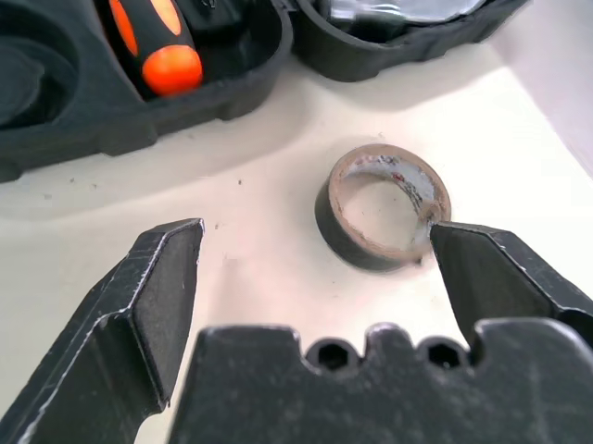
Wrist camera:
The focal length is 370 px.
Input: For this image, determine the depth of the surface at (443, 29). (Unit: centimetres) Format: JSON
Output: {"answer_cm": 16.6}
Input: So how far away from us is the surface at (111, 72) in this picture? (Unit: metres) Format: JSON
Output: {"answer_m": 0.122}
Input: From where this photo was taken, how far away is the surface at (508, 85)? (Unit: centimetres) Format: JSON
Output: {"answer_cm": 21.0}
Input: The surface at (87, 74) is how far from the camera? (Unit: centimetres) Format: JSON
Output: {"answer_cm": 11.9}
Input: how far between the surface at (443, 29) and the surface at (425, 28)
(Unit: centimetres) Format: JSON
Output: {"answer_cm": 0.8}
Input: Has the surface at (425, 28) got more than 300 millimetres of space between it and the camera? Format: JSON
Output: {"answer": false}
